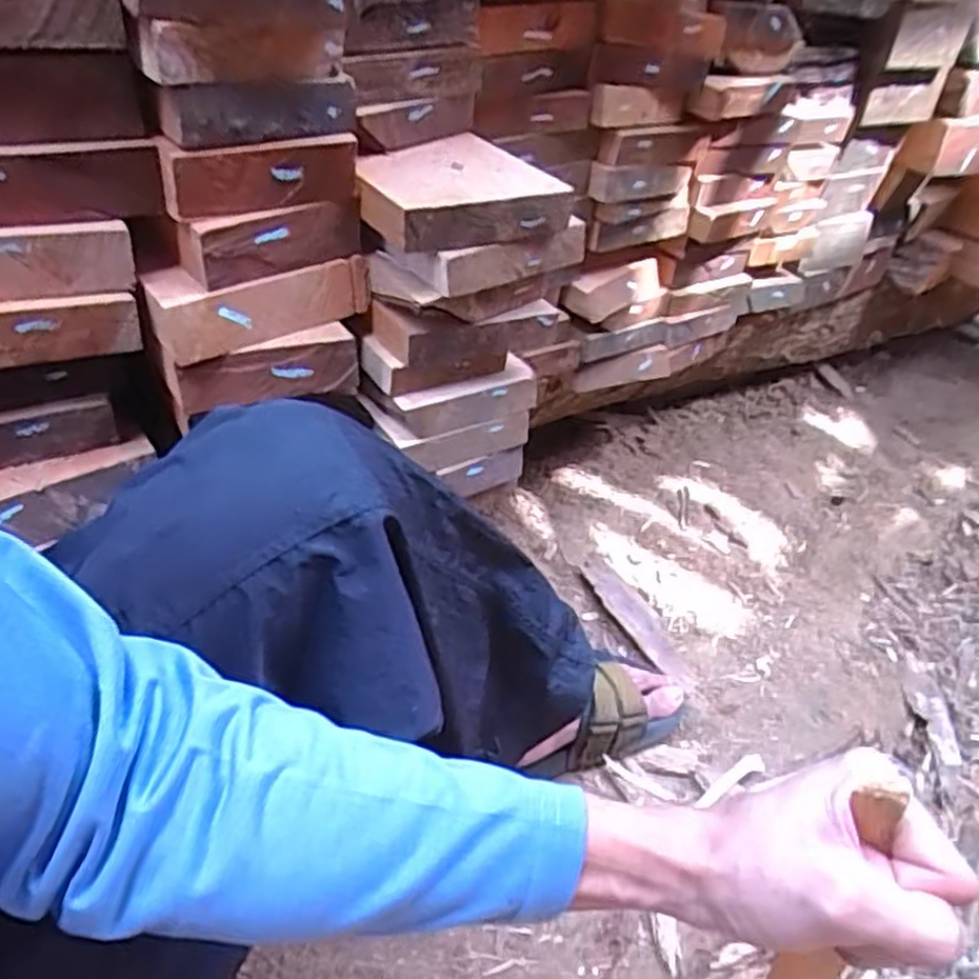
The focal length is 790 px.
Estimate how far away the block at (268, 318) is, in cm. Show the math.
Edges: (150, 324), (366, 270)
True size ≈ 15.5 cm
Apparent size = √((366 - 150)² + (324 - 270)²) = 223 px
Depth = focal length × true size / apparent size = 790 × 15.5 / 223 = 54.9 cm
